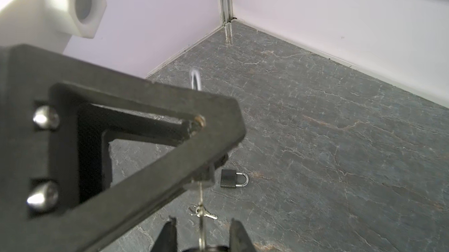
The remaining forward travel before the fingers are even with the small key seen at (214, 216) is 20.0 centimetres.
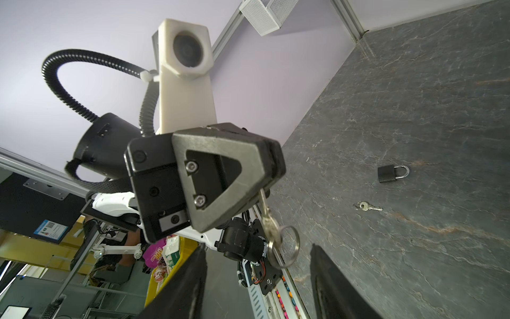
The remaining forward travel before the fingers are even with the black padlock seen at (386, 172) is 23.9 centimetres.
